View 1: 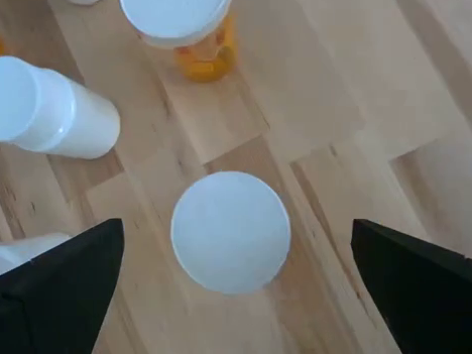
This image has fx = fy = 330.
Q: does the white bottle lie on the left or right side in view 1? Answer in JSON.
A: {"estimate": "left"}
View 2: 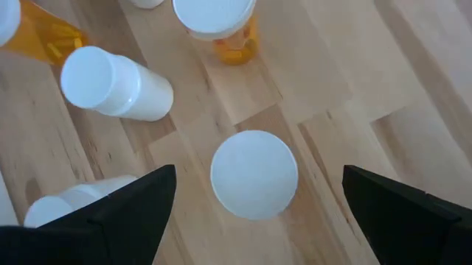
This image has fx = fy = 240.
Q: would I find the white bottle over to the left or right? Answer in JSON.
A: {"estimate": "left"}
